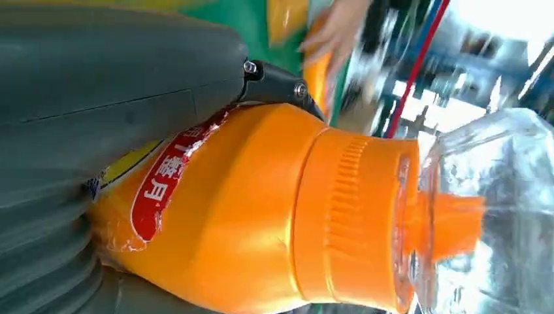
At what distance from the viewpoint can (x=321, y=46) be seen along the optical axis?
51.4 cm

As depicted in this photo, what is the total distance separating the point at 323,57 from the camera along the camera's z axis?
0.53m

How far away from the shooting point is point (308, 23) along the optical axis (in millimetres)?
536

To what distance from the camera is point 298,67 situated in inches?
23.12
